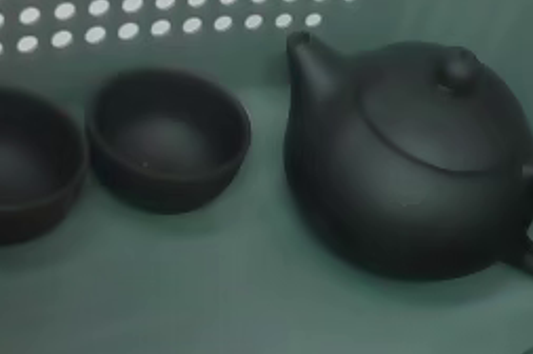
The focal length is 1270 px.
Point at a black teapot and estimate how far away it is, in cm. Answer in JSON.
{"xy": [418, 175], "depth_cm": 37.0}
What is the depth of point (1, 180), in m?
0.360
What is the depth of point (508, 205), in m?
0.384
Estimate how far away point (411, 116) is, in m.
0.375
